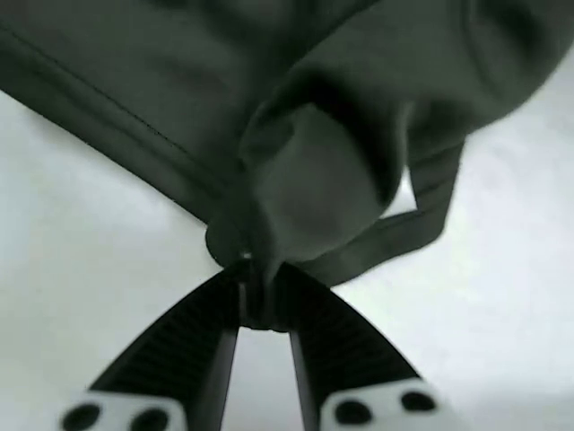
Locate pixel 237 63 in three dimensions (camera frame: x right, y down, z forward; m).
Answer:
(-0.017, -0.051, 0.137)

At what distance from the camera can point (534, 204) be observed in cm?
14.1

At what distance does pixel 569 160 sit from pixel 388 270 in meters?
0.071

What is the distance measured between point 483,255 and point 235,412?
12.9cm

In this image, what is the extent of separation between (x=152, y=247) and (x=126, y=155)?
1.52 inches

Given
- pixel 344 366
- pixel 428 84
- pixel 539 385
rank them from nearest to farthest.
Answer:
pixel 344 366
pixel 428 84
pixel 539 385

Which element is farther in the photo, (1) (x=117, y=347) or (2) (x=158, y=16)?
(1) (x=117, y=347)

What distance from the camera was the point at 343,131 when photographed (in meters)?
0.134

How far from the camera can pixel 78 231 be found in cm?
16.5

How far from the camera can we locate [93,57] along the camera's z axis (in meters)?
0.138

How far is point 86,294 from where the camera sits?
6.90 inches

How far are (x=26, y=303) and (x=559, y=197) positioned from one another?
21.8 cm

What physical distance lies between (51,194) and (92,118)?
39 mm

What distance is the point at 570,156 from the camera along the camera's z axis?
135mm

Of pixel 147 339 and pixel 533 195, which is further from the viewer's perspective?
pixel 533 195

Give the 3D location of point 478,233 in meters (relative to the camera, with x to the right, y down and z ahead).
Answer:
(0.069, 0.006, 0.147)

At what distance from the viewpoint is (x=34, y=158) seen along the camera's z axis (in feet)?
0.514

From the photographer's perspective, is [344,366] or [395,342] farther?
[395,342]

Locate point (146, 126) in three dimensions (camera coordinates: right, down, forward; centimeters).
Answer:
(-4.9, -3.2, 14.3)

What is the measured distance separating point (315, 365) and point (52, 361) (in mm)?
158

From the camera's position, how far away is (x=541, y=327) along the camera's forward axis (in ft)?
0.514

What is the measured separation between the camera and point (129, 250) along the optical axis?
16.6 centimetres

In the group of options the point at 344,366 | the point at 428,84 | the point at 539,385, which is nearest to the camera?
the point at 344,366
